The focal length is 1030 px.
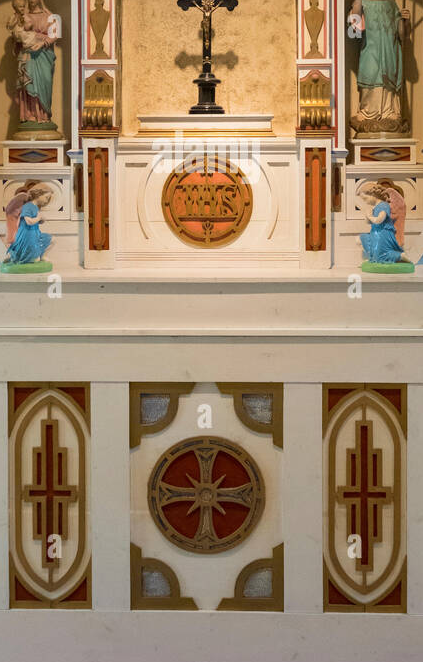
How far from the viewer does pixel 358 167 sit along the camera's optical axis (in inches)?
133

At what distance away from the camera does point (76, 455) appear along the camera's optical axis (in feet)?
10.4

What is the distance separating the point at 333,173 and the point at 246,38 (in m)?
0.63

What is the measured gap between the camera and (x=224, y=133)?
3396 millimetres

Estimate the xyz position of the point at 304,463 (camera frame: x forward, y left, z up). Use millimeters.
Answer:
(3140, -278, -390)

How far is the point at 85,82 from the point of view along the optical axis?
10.5 feet

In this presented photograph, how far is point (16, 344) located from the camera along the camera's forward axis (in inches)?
122

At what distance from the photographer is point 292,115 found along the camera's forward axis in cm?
356

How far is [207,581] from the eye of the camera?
3.19 m

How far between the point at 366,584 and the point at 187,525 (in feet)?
1.84

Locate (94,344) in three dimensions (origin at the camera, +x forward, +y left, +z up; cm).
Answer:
(310, 35, -4)

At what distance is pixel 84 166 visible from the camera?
3.30 metres

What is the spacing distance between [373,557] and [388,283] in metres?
0.82

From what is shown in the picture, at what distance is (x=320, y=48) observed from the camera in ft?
10.4

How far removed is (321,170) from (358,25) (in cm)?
51

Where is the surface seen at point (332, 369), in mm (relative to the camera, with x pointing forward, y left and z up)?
(3088, -359, -111)

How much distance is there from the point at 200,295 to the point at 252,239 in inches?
16.0

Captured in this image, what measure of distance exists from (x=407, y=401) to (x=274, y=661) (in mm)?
867
